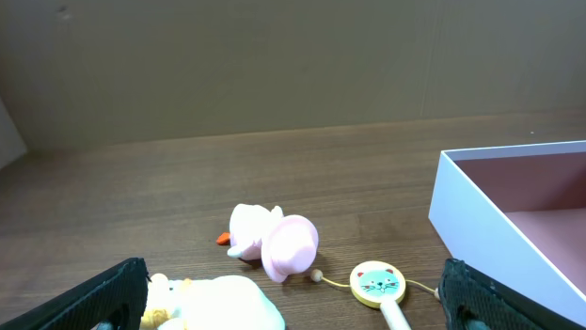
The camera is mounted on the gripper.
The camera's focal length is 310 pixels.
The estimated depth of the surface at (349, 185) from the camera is 437 millimeters.
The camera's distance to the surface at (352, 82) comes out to 581 millimeters.
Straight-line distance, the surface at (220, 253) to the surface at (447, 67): 521 millimeters.
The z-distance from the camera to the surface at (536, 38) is 547 millimeters.
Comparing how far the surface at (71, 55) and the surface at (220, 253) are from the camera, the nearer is the surface at (220, 253).
